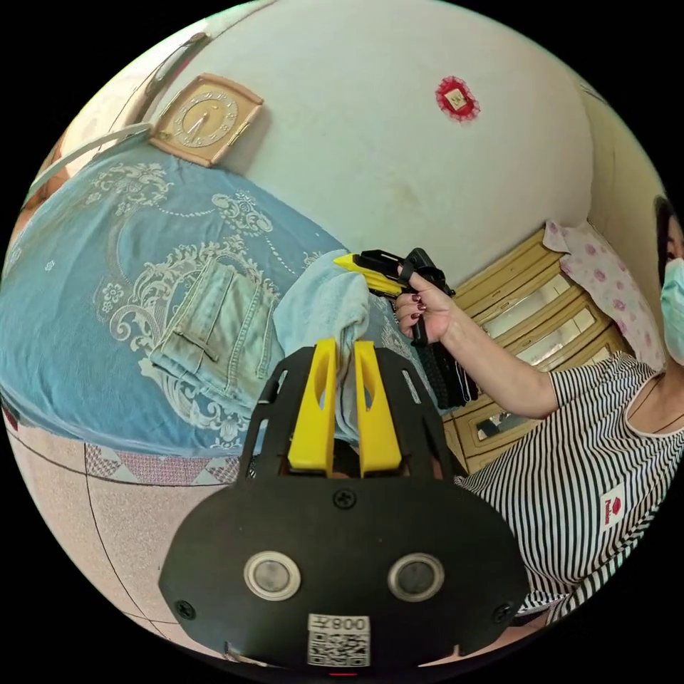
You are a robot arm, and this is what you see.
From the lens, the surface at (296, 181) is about 1.04 metres away.
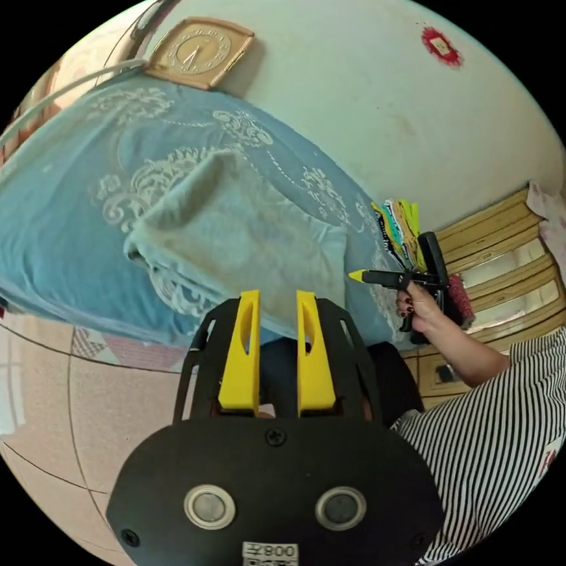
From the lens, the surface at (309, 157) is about 1.00 metres away.
